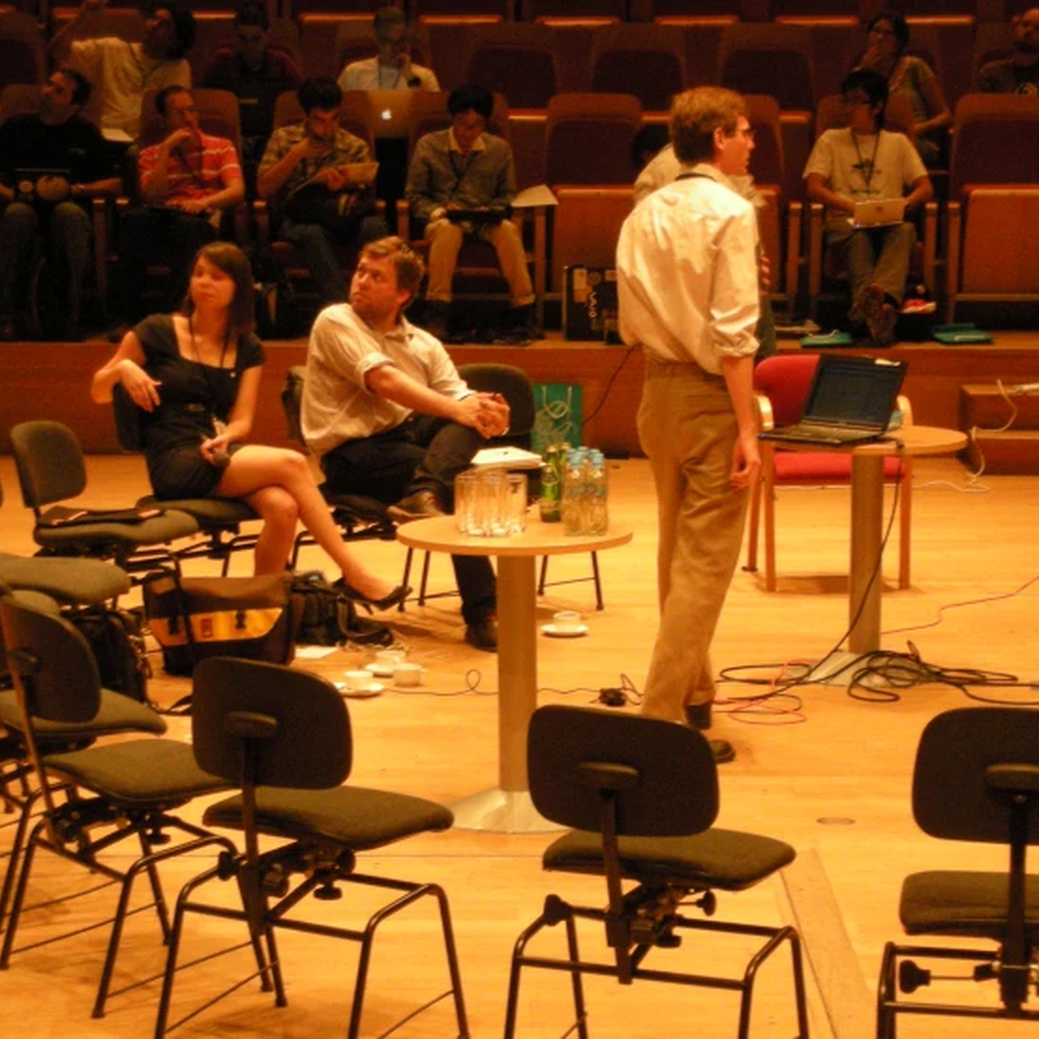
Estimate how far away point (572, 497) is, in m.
8.32
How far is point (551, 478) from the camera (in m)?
8.68
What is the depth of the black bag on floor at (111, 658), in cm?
964.9
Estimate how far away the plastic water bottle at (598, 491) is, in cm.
832.5
